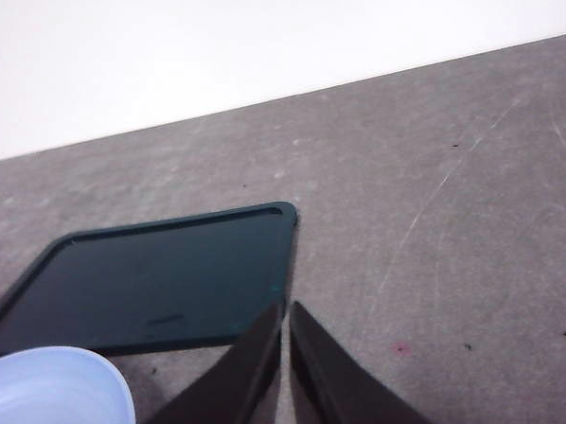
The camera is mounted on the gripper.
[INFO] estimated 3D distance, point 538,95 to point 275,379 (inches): 20.4
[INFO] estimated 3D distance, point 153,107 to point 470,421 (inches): 26.6
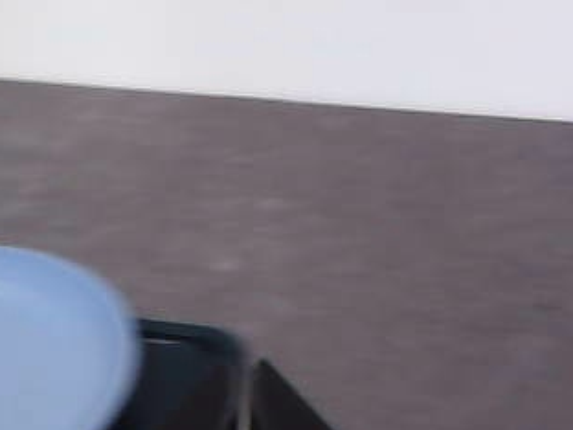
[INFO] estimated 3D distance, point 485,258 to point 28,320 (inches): 11.0
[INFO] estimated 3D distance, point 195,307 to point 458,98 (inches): 14.4
